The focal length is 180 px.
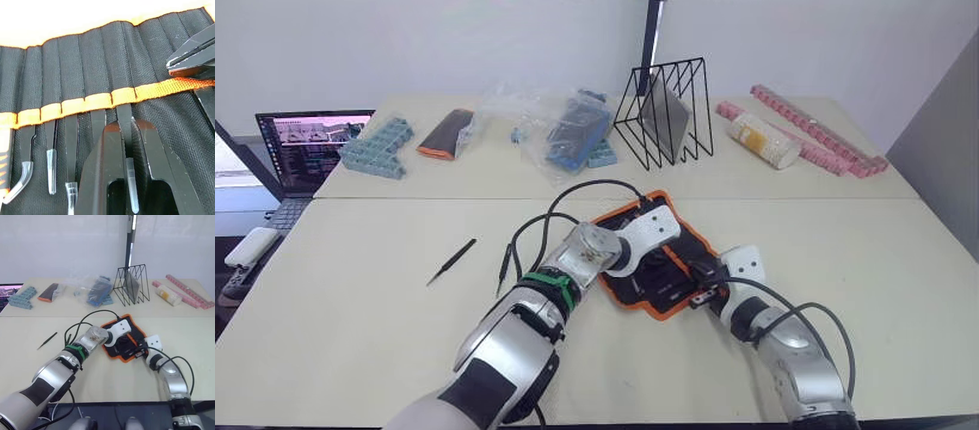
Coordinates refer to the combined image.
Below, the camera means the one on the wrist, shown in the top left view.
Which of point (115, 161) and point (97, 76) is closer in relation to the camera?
point (115, 161)

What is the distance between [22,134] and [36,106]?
1.9 centimetres

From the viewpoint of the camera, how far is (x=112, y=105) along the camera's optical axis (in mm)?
105

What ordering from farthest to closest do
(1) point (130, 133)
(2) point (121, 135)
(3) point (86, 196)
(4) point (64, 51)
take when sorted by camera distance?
1. (4) point (64, 51)
2. (1) point (130, 133)
3. (2) point (121, 135)
4. (3) point (86, 196)

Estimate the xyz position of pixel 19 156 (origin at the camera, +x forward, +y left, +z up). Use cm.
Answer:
(10.1, 5.0, -2.8)

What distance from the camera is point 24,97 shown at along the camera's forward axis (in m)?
0.12

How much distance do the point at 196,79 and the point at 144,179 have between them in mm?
72

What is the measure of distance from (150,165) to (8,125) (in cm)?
8.9

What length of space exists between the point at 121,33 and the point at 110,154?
9.4 cm

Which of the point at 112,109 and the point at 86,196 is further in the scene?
the point at 112,109

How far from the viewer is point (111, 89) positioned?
110 millimetres

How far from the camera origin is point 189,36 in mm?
120

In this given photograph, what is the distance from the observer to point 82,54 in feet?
0.42

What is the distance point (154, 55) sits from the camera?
4.64 inches

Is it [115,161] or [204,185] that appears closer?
[115,161]

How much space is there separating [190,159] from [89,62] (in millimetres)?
87

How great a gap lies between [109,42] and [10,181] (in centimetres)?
10.7

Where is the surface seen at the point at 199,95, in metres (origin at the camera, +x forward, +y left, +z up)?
(0.102, -0.055, 0.007)

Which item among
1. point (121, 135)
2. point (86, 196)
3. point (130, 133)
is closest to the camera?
point (86, 196)

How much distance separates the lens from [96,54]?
0.407ft

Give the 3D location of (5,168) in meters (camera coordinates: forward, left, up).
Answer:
(0.097, 0.057, -0.034)

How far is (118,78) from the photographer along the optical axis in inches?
4.39

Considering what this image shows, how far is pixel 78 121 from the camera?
0.347 feet
